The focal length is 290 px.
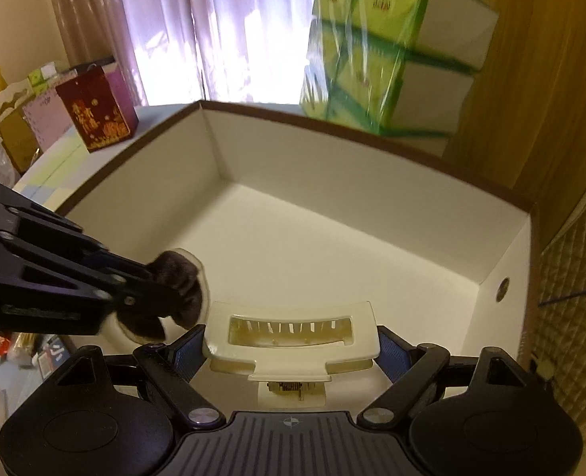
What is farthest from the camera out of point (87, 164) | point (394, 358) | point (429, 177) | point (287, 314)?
point (87, 164)

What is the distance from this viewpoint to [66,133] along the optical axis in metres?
0.56

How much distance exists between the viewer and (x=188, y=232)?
321 millimetres

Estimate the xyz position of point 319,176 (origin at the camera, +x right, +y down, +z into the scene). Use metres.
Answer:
(0.025, -0.059, 0.279)

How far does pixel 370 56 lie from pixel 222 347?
29.3cm

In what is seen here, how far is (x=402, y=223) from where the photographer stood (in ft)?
0.85

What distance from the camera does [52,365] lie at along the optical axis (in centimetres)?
19.3

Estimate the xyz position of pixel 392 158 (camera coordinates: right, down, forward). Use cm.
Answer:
(7.7, -6.2, 21.8)

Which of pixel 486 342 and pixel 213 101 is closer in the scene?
pixel 486 342

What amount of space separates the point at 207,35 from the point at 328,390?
1439 mm

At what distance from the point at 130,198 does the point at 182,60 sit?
1.32m

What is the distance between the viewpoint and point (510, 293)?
0.16 meters

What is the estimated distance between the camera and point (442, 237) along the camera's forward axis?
0.24m

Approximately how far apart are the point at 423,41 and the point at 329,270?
230mm

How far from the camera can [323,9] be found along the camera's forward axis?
0.33 m

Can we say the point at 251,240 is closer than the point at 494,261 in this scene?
No

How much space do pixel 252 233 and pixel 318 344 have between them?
0.20m

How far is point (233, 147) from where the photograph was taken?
1.044 feet

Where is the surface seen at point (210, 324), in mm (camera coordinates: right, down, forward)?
(-37, 38, 124)

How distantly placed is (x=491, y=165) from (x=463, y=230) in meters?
0.38

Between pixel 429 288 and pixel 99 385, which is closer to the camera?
pixel 99 385

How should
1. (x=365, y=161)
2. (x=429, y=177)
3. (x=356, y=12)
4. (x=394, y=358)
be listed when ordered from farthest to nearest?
1. (x=356, y=12)
2. (x=365, y=161)
3. (x=429, y=177)
4. (x=394, y=358)

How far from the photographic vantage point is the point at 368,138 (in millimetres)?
222
